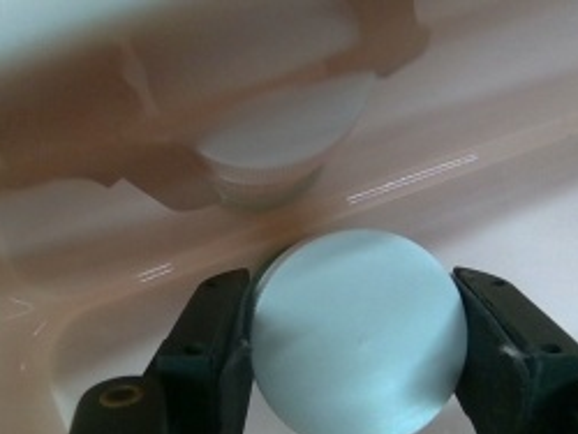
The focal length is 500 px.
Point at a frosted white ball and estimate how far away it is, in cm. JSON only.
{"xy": [359, 322], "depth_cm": 8.8}
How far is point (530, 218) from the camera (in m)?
0.148
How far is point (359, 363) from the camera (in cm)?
8.9
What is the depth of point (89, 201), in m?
0.137
